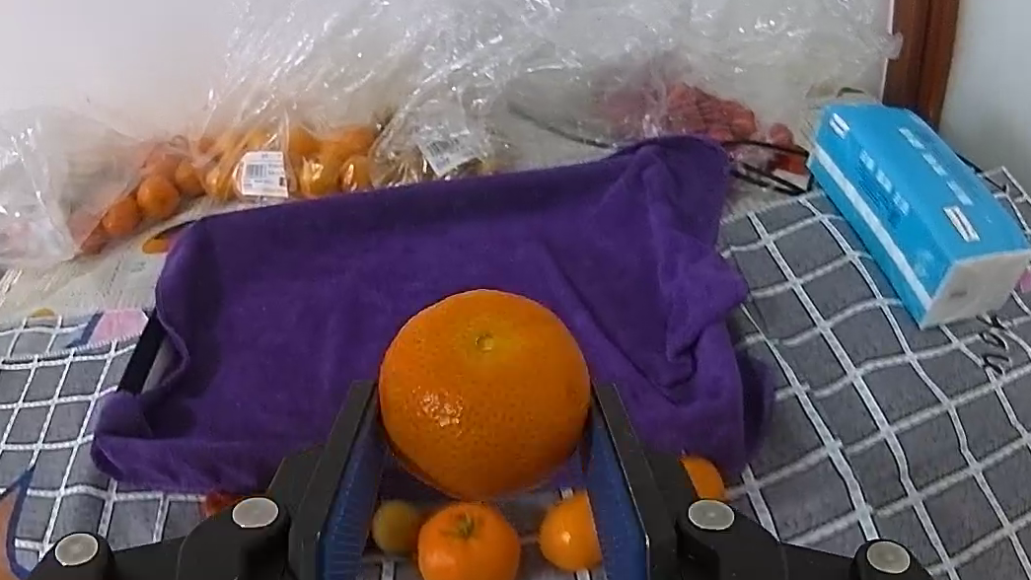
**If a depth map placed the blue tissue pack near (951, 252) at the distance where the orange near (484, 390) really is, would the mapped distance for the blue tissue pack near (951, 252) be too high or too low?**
too low

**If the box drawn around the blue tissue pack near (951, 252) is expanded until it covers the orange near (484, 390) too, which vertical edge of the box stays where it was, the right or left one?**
right

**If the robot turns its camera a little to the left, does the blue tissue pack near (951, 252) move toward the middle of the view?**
no

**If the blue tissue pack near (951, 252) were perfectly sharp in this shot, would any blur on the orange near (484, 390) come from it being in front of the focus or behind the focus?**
in front of the focus

